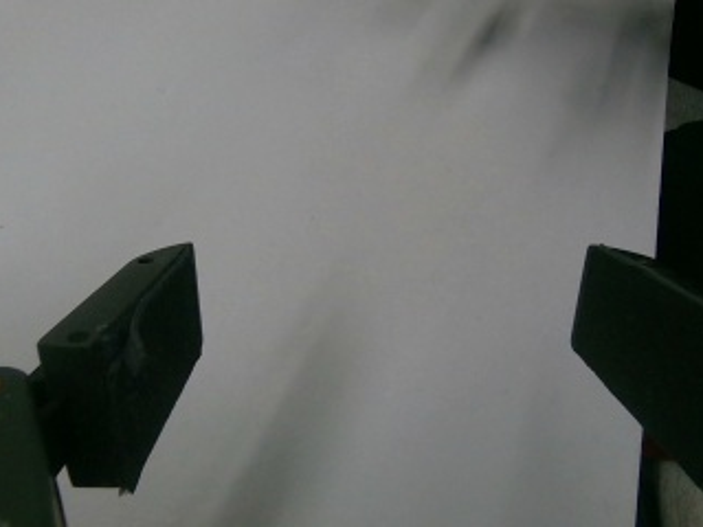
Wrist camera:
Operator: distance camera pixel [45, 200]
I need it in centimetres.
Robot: 18.9
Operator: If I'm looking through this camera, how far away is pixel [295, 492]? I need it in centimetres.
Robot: 14.9
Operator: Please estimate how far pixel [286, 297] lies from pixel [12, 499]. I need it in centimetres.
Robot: 14.0
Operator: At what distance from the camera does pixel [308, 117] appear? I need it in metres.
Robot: 0.238
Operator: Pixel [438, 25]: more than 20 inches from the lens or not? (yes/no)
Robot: no
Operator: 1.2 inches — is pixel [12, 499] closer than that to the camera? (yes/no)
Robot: no
